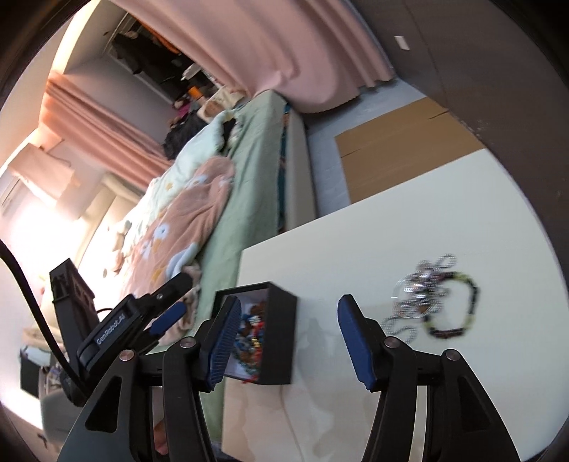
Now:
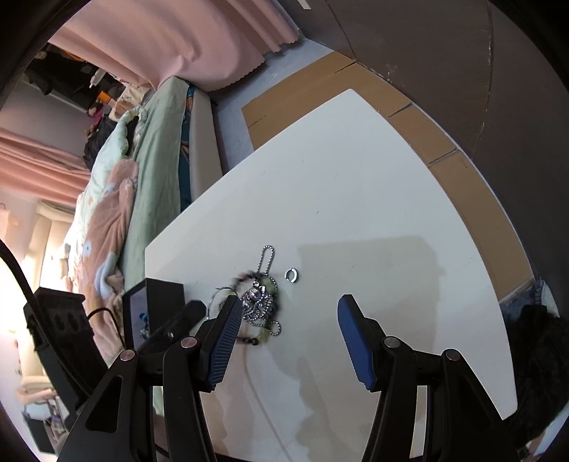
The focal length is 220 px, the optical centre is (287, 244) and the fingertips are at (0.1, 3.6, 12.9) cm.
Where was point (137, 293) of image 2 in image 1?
[239, 294]
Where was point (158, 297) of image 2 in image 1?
[276, 305]
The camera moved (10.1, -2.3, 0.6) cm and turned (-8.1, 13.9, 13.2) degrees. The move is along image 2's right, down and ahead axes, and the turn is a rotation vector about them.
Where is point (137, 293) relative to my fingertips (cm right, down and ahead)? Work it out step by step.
Match in image 1: (239, 294)
Lens distortion: too large to triangulate
Depth ~ 26.3 cm
Right of the camera ~ -22.2 cm
Down from the camera ~ 7.2 cm
From the fingertips = (right, down, depth) - fingertips = (-22.2, 7.2, 26.3) - (0.1, 3.6, 12.9) = (-22.3, 3.6, 13.4) cm
Between the fingers? no
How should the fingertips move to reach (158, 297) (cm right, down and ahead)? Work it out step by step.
Match in image 1: (276, 305)
Lens distortion: too large to triangulate
Depth ~ 23.0 cm
Right of the camera ~ -15.9 cm
Down from the camera ~ 6.5 cm
From the fingertips = (right, down, depth) - fingertips = (-15.9, 6.5, 23.0) - (0.1, 3.6, 12.9) = (-16.0, 2.9, 10.1) cm
Between the fingers? no
